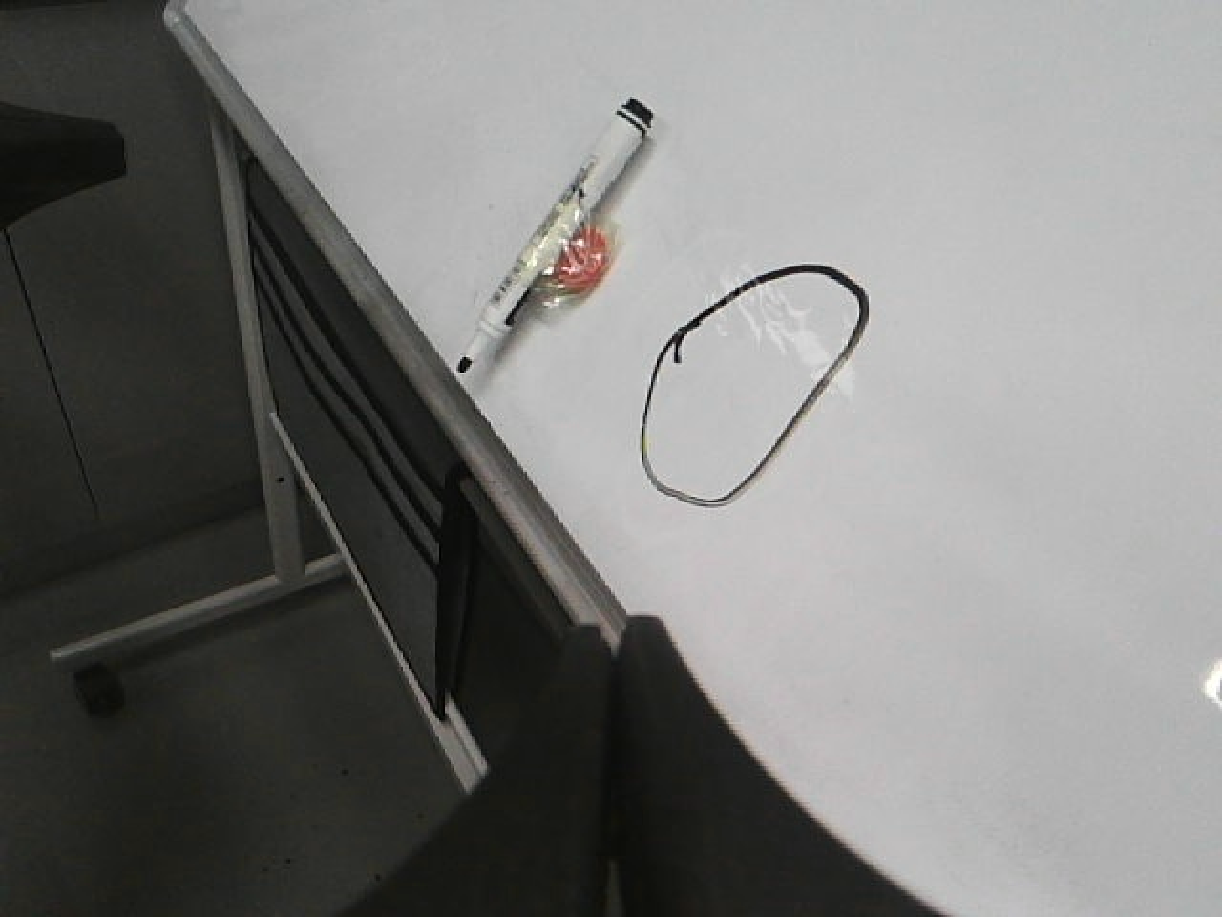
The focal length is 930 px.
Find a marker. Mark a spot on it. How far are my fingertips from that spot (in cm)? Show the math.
Where the fingertips would meet: at (624, 692), depth ≈ 11.7 cm
Marker: at (625, 132), depth ≈ 39.2 cm
Ahead = object depth − fingertip depth = 39.2 − 11.7 = 27.5 cm
Right of the fingertips ≈ 0.2 cm
Down from the fingertips ≈ -16.0 cm
Total distance = √(ahead² + right² + down²) = √(27.5² + 0.2² + (-16.0)²) = 31.8 cm
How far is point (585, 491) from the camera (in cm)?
38.4
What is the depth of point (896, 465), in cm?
30.9
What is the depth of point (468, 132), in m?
0.479
